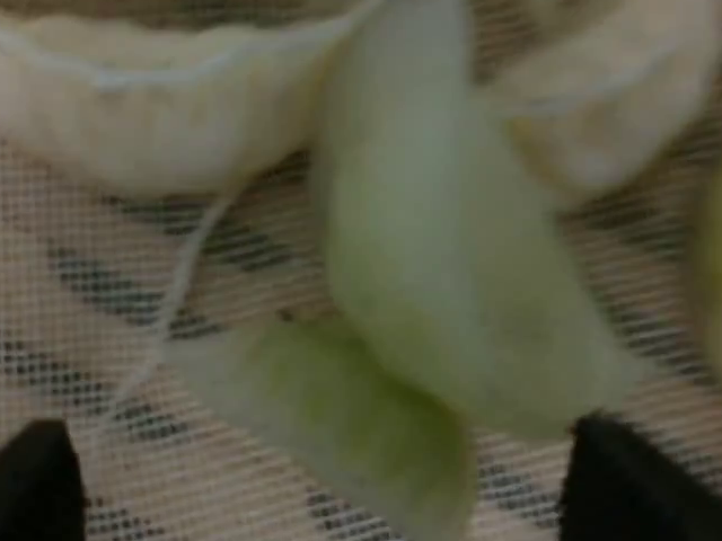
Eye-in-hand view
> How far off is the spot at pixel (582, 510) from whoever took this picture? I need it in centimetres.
11.3 cm
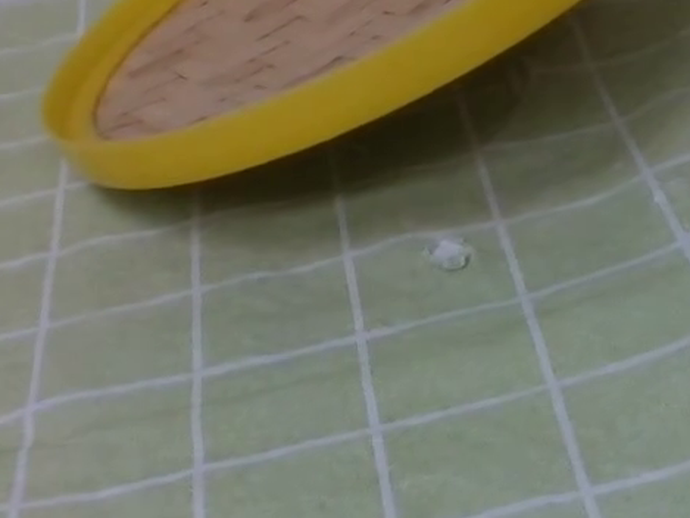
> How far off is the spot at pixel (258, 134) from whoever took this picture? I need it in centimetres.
38.1 cm
